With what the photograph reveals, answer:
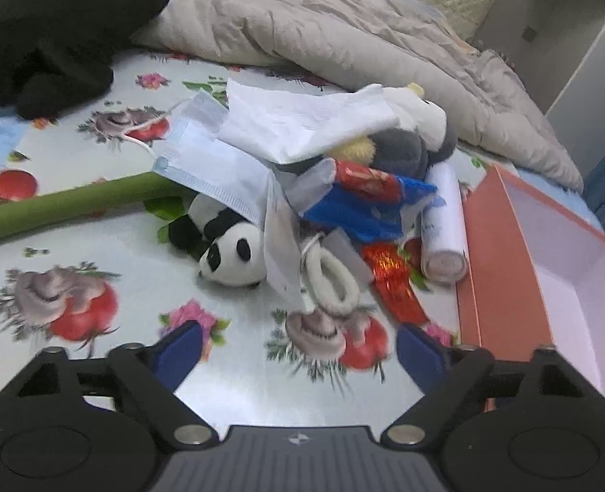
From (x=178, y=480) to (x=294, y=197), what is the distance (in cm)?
31.0

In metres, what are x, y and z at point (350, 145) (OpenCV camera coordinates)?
(0.047, -0.097, 0.341)

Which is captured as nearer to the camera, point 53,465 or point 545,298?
point 53,465

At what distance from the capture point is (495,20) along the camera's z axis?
154.5 centimetres

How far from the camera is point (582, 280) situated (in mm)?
505

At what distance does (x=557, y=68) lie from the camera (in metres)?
1.451

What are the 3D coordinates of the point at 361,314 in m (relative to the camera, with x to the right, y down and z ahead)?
(0.059, 0.067, 0.351)

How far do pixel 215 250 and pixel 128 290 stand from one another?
8.6 cm

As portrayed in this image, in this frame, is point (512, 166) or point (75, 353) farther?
point (512, 166)

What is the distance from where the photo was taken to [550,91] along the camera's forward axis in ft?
4.990

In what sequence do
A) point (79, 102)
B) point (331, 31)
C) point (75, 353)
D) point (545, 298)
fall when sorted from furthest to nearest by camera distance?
point (331, 31), point (545, 298), point (79, 102), point (75, 353)

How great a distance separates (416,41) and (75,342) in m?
0.974

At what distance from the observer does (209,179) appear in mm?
290

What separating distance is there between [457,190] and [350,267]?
0.224m

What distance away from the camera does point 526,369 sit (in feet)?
0.261

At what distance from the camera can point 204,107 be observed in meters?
0.303

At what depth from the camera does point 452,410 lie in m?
0.066

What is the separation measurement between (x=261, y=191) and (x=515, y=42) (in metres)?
2.191

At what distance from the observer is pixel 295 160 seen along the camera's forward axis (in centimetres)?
33.6

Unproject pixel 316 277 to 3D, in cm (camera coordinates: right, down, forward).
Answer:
(1.3, 3.0, 34.9)

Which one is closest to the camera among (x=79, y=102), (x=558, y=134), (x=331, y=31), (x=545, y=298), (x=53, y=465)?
(x=53, y=465)

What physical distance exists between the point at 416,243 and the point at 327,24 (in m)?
0.476

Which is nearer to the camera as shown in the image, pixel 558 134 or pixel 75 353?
pixel 75 353
